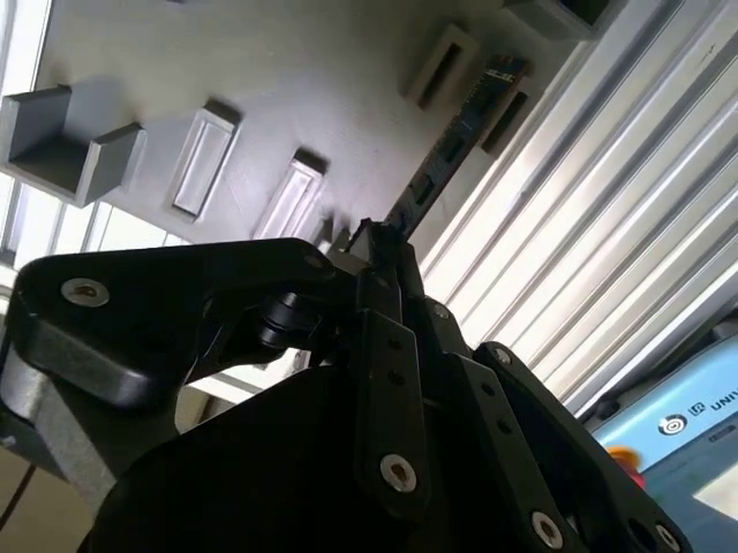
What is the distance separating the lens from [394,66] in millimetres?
210

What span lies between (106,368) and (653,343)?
12.86 inches

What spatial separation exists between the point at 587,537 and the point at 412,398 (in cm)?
3.9

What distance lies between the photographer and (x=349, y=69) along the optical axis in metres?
0.210

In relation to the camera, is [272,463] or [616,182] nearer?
[272,463]

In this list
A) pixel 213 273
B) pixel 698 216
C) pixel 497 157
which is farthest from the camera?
pixel 698 216

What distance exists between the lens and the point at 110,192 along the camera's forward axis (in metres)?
0.234

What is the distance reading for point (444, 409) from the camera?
0.091 meters

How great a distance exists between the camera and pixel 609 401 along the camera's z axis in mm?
317

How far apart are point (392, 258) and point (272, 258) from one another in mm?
49

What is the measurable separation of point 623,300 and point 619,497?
0.234 m

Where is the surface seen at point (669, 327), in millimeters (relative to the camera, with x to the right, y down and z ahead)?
(195, 34, 293)

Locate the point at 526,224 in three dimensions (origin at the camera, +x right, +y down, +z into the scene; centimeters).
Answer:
(9.0, -2.9, 25.7)

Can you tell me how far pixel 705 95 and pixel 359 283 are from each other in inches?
8.77

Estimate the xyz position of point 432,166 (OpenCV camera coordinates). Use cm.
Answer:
(2.2, -3.7, 15.3)

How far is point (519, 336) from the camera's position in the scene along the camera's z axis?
29.4cm

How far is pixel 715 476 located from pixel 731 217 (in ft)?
0.622

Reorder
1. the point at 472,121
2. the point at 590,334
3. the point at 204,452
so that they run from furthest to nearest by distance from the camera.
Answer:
the point at 590,334
the point at 472,121
the point at 204,452

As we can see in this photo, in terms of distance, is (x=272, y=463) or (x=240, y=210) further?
(x=240, y=210)

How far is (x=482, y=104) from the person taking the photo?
141 mm

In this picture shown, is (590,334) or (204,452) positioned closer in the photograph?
(204,452)

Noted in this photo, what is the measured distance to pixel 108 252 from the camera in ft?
0.264

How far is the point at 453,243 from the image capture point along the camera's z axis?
0.262 metres
